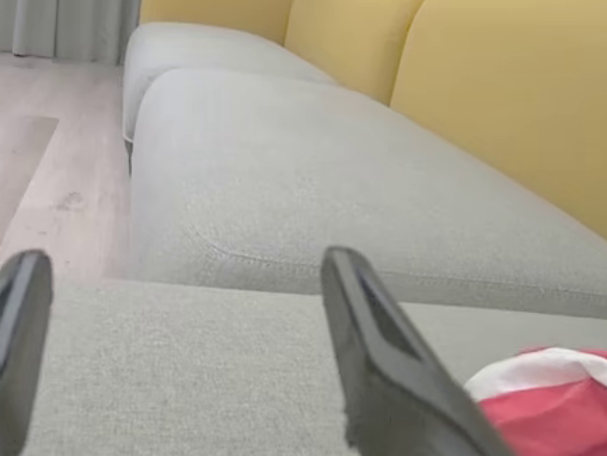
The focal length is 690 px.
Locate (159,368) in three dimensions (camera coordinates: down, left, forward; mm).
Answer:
(74, 76, 356)

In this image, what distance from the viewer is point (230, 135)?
98.0 centimetres

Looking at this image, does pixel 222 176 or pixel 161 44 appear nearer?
pixel 222 176

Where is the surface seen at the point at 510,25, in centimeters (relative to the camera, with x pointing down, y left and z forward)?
(-36.3, -36.5, 129.7)

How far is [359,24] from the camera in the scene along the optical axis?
1978mm

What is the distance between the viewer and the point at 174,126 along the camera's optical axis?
1077 mm

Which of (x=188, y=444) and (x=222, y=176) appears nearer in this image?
(x=188, y=444)

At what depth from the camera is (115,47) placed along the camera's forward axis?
349.8 cm

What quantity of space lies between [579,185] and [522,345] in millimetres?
624

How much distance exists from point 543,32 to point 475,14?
0.812 ft

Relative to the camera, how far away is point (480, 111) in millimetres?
1340

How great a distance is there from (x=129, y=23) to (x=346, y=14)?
1796 mm

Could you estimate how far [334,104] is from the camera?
1351 millimetres

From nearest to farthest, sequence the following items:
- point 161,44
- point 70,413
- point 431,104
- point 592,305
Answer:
point 70,413 < point 592,305 < point 431,104 < point 161,44

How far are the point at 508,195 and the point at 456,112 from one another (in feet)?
1.57

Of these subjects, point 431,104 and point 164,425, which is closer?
point 164,425

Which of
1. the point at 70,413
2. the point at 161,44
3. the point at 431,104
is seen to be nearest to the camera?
the point at 70,413

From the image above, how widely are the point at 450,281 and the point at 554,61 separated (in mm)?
596

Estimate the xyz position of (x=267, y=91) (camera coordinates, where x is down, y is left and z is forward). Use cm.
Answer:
(-26.1, 7.1, 131.6)

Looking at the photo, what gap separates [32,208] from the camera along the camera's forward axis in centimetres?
149.1

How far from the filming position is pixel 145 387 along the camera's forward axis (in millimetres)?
336

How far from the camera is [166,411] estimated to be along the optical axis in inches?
12.68

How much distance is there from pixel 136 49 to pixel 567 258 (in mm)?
1693
